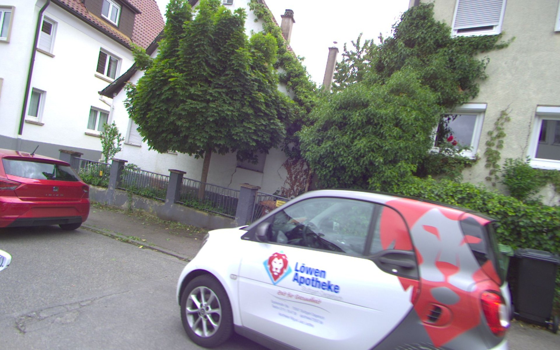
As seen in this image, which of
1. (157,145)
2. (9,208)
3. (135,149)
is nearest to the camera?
(9,208)

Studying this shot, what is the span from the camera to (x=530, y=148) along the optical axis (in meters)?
5.29

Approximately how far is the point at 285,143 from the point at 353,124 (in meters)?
3.83

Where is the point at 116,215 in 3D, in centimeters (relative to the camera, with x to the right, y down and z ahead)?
(-457, 87, 799)

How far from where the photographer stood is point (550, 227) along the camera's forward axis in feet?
13.0

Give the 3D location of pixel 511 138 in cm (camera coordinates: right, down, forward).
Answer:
(435, -81, 545)

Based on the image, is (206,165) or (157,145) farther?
(206,165)

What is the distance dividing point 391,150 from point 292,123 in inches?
133

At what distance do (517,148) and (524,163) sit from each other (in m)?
0.29

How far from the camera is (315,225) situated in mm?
3641

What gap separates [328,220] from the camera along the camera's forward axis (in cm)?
344

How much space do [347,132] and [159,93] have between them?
4.11 metres

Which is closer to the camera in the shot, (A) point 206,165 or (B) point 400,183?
(B) point 400,183

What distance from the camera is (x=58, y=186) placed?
510 centimetres

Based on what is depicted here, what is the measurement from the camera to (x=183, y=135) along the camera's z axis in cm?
647

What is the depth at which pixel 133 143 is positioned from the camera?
10.7m

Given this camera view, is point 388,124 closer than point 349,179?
Yes

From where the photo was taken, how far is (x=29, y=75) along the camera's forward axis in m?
11.5

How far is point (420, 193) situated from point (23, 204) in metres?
6.44

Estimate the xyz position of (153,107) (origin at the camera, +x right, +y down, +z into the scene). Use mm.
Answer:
(-2871, -1636, 6459)

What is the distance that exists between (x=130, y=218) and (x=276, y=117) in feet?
15.8

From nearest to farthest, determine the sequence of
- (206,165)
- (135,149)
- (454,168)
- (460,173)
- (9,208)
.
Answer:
(9,208) < (460,173) < (454,168) < (206,165) < (135,149)

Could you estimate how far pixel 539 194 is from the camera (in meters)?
5.10
